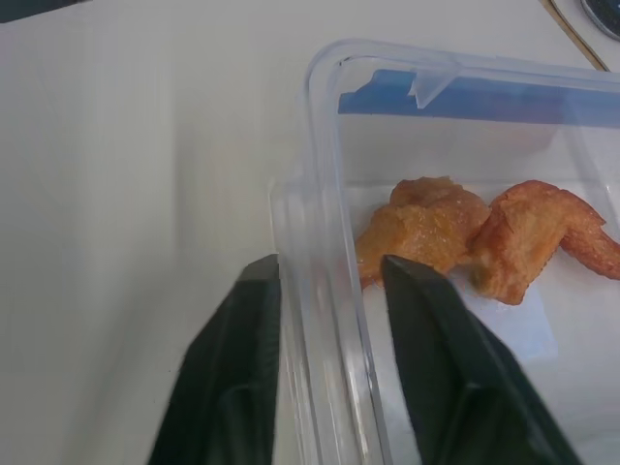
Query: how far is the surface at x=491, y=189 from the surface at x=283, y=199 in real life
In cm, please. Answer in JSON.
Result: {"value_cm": 11}
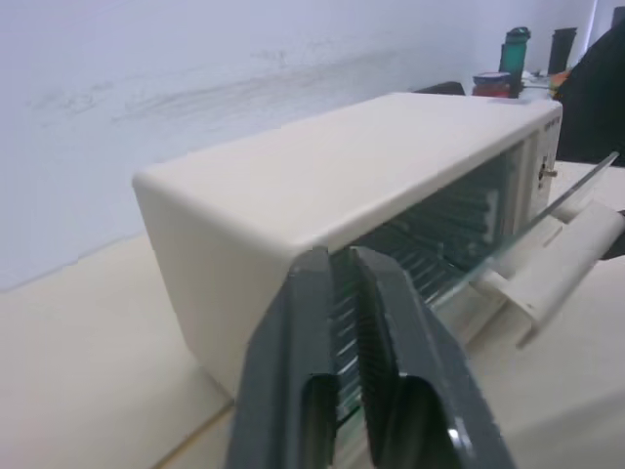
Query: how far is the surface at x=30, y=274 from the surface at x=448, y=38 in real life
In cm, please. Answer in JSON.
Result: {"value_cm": 97}
